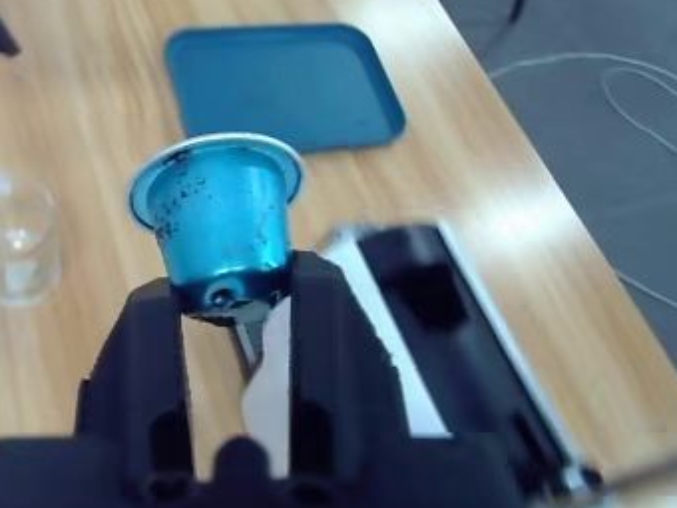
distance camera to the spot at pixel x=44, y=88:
55 centimeters
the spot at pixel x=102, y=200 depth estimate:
51 centimeters
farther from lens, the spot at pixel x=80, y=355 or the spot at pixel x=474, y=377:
the spot at pixel x=80, y=355
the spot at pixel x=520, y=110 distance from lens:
198 centimeters
